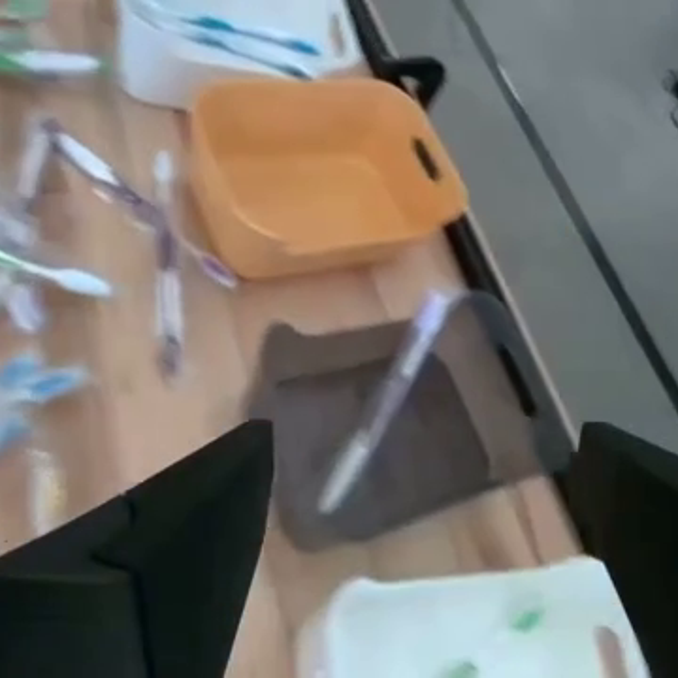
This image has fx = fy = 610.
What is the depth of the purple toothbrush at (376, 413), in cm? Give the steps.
Physical size ≈ 17.7 cm
Edge pixels: (318, 511), (449, 295)
Size in pixels = √((449 - 318)² + (511 - 295)²) = 253 px
Distance = focal length × physical size / size in pixels = 610 × 17.7 / 253 = 42.7 cm
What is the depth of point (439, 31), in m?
2.504
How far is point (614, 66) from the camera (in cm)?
295.4
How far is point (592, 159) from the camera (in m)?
2.473
